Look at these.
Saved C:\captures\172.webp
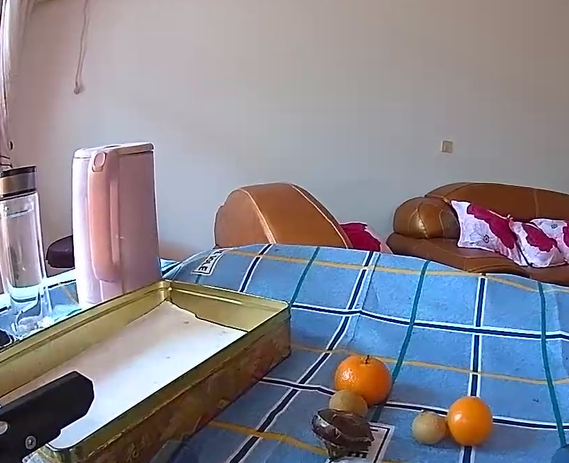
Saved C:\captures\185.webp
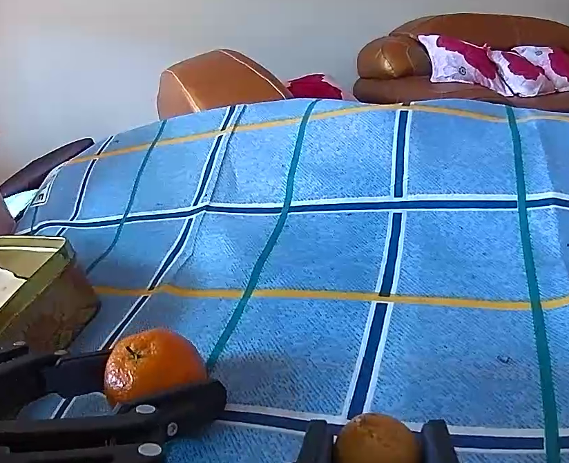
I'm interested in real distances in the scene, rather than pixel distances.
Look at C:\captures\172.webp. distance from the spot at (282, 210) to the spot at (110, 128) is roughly 1.50 m
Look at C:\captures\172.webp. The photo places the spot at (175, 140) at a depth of 2.53 m.
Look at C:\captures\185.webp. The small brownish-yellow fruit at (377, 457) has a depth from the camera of 0.09 m.
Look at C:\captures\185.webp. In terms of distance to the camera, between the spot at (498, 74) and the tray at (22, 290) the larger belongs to the spot at (498, 74).
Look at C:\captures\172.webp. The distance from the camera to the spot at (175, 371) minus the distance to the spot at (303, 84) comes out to -2.25 m.
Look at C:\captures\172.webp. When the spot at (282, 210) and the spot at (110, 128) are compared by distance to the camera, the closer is the spot at (282, 210).
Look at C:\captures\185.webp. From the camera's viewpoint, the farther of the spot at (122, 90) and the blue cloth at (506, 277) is the spot at (122, 90).
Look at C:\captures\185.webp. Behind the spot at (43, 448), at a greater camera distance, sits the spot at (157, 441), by 0.02 m.
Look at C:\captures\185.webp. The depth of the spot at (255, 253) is 0.26 m.
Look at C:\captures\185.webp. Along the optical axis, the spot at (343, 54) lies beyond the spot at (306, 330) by 2.29 m.
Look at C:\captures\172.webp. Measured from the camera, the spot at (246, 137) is 2.62 m away.
